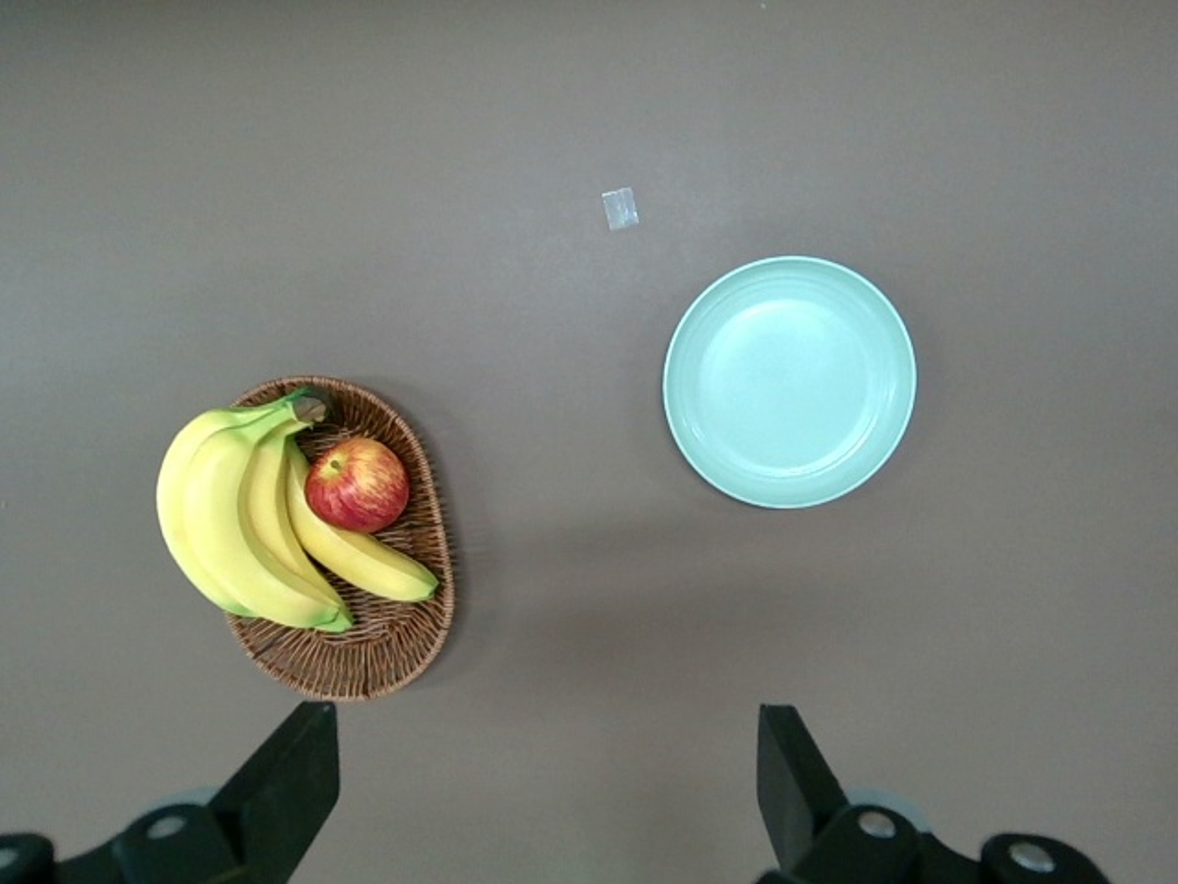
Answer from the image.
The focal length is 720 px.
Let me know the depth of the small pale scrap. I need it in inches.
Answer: around 22.4 inches
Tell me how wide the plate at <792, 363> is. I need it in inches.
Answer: around 7.7 inches
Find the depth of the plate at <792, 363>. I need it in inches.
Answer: around 22.6 inches
